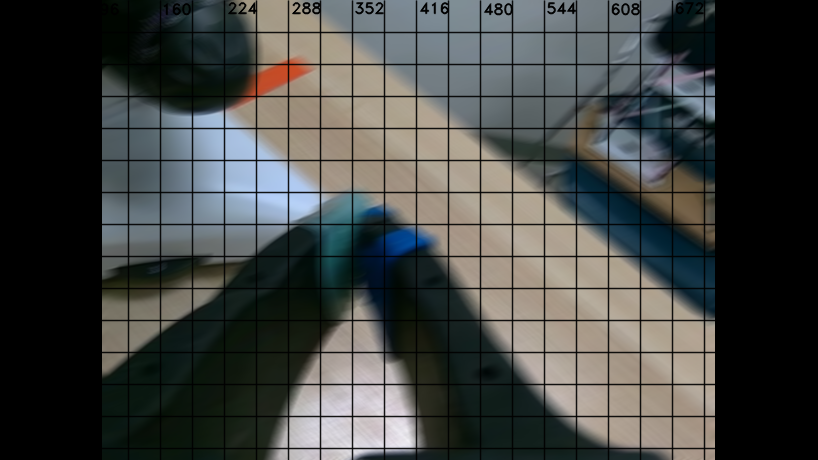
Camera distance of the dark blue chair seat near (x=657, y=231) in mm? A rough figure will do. approximately 898 millimetres
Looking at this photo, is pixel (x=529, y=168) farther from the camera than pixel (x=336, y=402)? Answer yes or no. yes
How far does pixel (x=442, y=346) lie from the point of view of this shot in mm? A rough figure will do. approximately 74 millimetres
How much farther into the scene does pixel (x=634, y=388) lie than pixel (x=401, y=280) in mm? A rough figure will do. approximately 219 millimetres
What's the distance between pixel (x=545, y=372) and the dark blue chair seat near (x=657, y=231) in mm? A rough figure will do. approximately 721 millimetres
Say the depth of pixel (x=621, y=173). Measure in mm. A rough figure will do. approximately 934 millimetres
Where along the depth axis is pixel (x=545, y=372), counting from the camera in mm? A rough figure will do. approximately 300 millimetres
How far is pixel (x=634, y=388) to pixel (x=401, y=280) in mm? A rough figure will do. approximately 284 millimetres
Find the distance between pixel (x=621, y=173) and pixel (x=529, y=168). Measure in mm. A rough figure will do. approximately 497 millimetres
